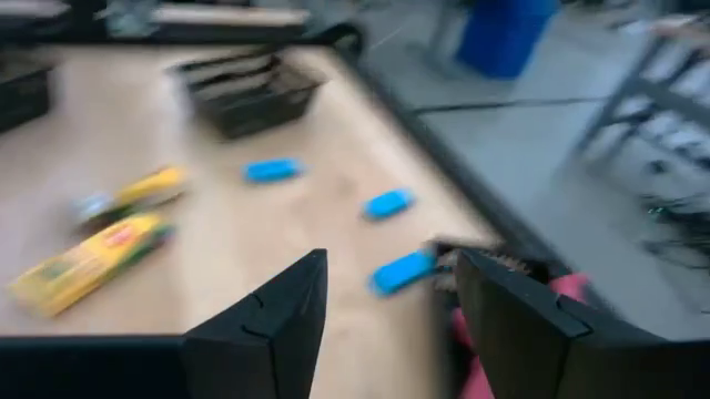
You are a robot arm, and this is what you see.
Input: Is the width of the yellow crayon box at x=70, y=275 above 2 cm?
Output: Yes.
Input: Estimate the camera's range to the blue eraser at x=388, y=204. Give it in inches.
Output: Around 14.9 in.
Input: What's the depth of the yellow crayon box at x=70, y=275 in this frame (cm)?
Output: 24.6 cm.
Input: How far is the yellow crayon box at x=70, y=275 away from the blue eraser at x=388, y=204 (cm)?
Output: Around 26.9 cm, point to point.
